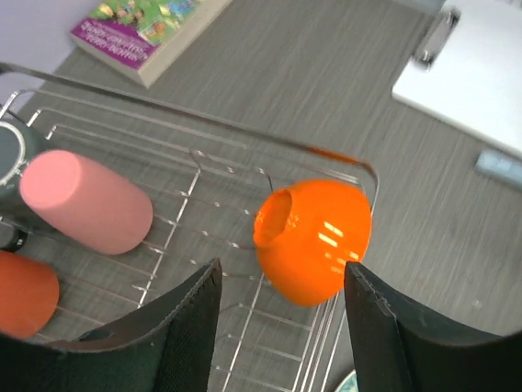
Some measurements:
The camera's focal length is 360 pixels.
Q: If the photo is cropped starting at the lower edge, would the pink cup be removed before the orange mug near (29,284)?
A. yes B. no
A: B
Q: Suppose a robot must pull the orange mug, not push it, so it lines up with the image centre. Which side of the orange mug should the gripper hold, right or left?
A. left B. right
A: B
Q: Does moving the orange mug to the image centre require increasing its x-coordinate?
A. yes B. no
A: A
Q: If the photo were rotated 90 degrees clockwise, which would be further left: the pink cup or the orange mug?
A. the orange mug B. the pink cup
A: A
